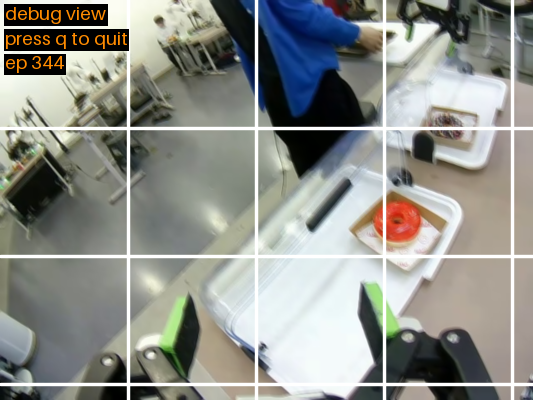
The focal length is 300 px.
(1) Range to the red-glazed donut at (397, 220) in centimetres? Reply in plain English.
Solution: In camera coordinates, the red-glazed donut at (397, 220) has a depth of 52cm.
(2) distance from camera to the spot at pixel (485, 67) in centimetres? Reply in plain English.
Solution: The depth of the spot at pixel (485, 67) is 218cm.
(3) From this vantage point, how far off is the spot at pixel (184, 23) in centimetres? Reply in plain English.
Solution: In this image, the depth of the spot at pixel (184, 23) is roughly 469cm.
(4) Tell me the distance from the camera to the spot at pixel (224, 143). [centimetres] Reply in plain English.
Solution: The spot at pixel (224, 143) has a depth from the camera of 288cm.
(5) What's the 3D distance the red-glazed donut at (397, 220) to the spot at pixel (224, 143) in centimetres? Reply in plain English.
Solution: Taking depth into account, the red-glazed donut at (397, 220) and the spot at pixel (224, 143) are 252cm apart.
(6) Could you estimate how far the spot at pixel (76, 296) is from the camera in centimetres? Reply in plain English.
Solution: In this image, the depth of the spot at pixel (76, 296) is roughly 212cm.
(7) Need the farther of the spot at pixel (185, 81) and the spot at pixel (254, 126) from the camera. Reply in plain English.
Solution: Of the spot at pixel (185, 81) and the spot at pixel (254, 126), the camera is farther from the spot at pixel (185, 81).
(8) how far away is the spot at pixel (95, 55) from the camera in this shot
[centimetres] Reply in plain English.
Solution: In camera coordinates, the spot at pixel (95, 55) has a depth of 425cm.
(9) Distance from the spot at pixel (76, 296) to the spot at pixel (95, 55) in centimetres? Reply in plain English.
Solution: As the crow flies, the spot at pixel (95, 55) to the spot at pixel (76, 296) is 424cm.
